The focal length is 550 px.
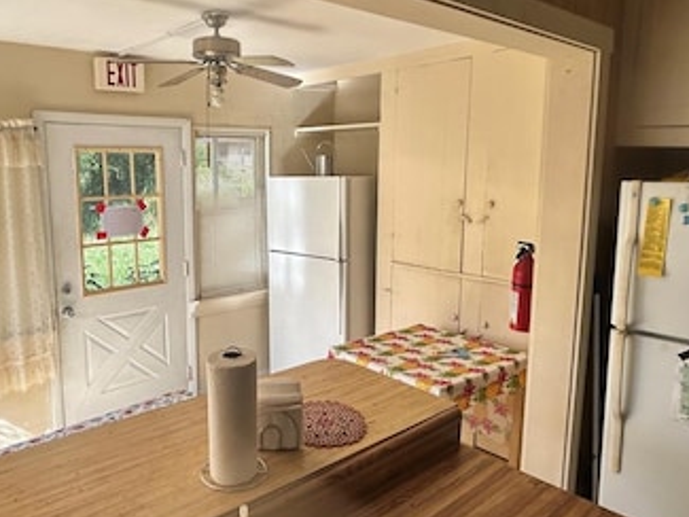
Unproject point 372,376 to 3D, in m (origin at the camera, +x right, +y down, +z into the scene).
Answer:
(0.07, 0.34, 1.63)

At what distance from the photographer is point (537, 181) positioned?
98.1 inches

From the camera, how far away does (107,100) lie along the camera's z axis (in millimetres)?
3021

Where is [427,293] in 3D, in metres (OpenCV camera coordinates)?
(0.42, 0.18, 2.99)

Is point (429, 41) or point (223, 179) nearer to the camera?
point (429, 41)

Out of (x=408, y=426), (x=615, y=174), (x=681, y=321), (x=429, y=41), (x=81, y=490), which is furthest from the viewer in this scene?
(x=429, y=41)

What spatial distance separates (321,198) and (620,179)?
1564 mm

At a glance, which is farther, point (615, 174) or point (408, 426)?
point (615, 174)

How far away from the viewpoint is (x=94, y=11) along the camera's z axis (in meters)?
2.12

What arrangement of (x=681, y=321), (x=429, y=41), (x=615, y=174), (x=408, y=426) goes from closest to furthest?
(x=408, y=426)
(x=681, y=321)
(x=615, y=174)
(x=429, y=41)

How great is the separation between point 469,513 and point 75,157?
8.84 feet

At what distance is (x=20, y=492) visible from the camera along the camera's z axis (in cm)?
100

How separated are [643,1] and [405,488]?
1.84m

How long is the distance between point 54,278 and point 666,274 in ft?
9.36

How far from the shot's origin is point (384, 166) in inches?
122

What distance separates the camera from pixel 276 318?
12.1 ft

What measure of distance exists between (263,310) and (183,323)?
608 millimetres

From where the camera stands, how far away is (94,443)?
1183 mm

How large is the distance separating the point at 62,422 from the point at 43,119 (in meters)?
1.73

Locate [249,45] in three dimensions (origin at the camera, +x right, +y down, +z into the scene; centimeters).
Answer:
(-51, -111, 280)

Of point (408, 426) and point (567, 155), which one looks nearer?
point (408, 426)

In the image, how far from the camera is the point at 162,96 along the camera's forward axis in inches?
127

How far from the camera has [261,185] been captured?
3.86 metres
